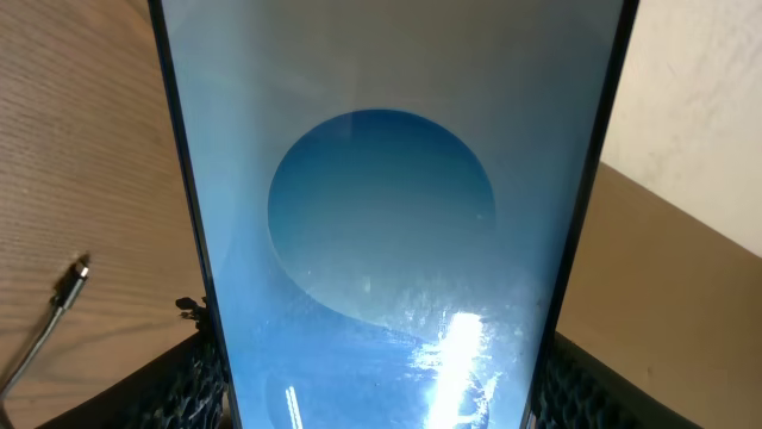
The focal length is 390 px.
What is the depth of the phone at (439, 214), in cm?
7.7
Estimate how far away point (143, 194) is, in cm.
23.2
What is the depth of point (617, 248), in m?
0.818
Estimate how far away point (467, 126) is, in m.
0.070
